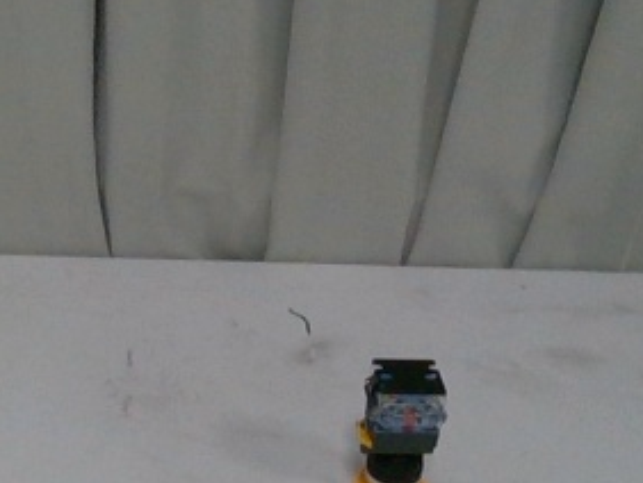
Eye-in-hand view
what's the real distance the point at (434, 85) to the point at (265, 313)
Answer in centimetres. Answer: 19.4
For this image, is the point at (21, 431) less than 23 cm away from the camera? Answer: No.
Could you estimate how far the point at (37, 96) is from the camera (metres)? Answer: 0.608
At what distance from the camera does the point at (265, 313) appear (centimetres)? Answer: 63.9
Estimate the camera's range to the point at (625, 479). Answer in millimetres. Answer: 519
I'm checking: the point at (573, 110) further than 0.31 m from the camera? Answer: Yes.
